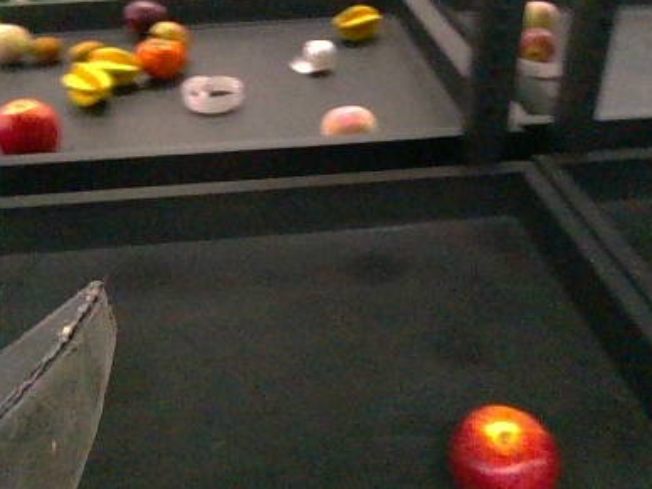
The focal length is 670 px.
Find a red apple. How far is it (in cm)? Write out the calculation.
Location: (504, 462)
Edge pixels: (449, 462), (558, 462)
Apparent size = 558 - 449 = 109 px
Physical size ~ 8.1 cm
Depth = focal length * physical size / apparent size = 670 * 8.1 / 109 = 49.8 cm
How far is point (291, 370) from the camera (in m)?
0.640
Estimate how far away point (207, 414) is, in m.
0.598
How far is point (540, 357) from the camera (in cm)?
65.4
